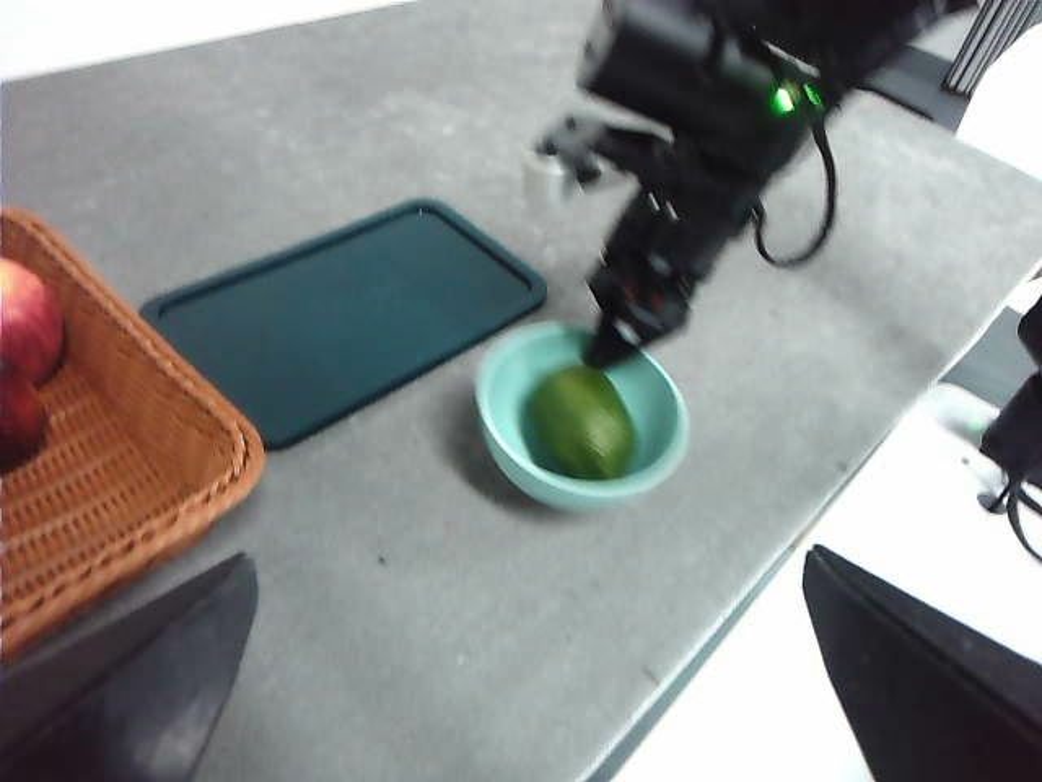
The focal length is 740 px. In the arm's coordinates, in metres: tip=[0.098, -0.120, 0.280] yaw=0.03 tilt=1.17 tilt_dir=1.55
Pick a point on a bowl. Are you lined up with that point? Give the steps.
Bowl: at (652, 473)
Where the gripper would land if it went straight down: below the image
Error right in the image: about 0.092 m
Error up in the image: about 0.208 m
Image right, in the arm's axes = (cos(yaw), sin(yaw)) = (cos(0.03), sin(0.03)) = (1.000, 0.030)
Image up, in the arm's axes = (-sin(yaw), cos(yaw)) = (-0.030, 1.000)
Move = error right * image right + error up * image up = 0.092 * (1.000, 0.030) + 0.208 * (-0.030, 1.000) = (0.086, 0.211) m
Goal = tip + move = (0.098, -0.120) + (0.086, 0.211) = (0.184, 0.091) m
Distance to move = sqrt(0.086^2 + 0.211^2) = 0.228 m
Lined up (within 0.02 m)? 0.228 >= 0.02, so no
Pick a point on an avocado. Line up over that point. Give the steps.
Avocado: at (583, 421)
Where the gripper would land if it went straight down: below the image
Error right in the image: about 0.053 m
Error up in the image: about 0.243 m
Image right, in the arm's axes = (cos(yaw), sin(yaw)) = (cos(0.03), sin(0.03)) = (1.000, 0.030)
Image up, in the arm's axes = (-sin(yaw), cos(yaw)) = (-0.030, 1.000)
Move = error right * image right + error up * image up = 0.053 * (1.000, 0.030) + 0.243 * (-0.030, 1.000) = (0.046, 0.245) m
Goal = tip + move = (0.098, -0.120) + (0.046, 0.245) = (0.144, 0.125) m
Distance to move = sqrt(0.046^2 + 0.245^2) = 0.249 m
Lined up to begin with (within 0.02 m)? 0.249 >= 0.02, so no
